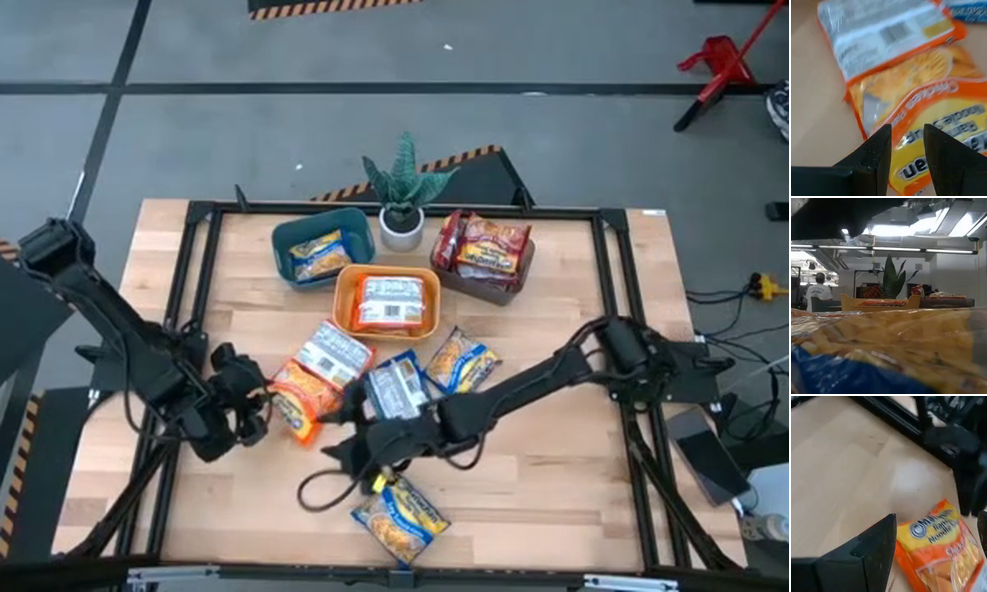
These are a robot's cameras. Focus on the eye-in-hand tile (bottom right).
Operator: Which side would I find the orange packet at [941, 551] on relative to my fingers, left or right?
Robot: From what I can see, right.
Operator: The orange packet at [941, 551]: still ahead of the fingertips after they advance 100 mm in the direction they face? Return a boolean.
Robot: False
